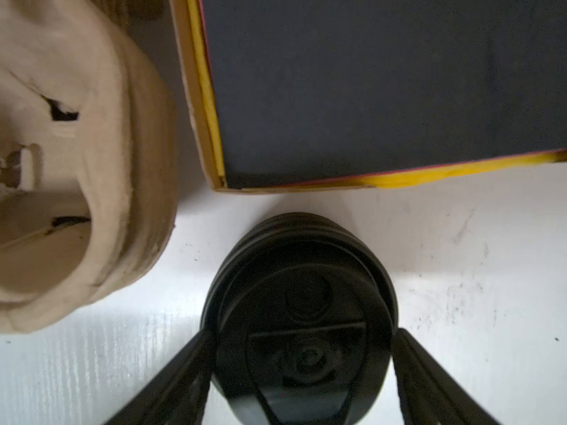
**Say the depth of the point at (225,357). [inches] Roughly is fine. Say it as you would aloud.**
Four inches

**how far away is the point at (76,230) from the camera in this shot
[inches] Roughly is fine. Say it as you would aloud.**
Four inches

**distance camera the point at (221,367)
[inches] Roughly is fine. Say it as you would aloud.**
Four inches

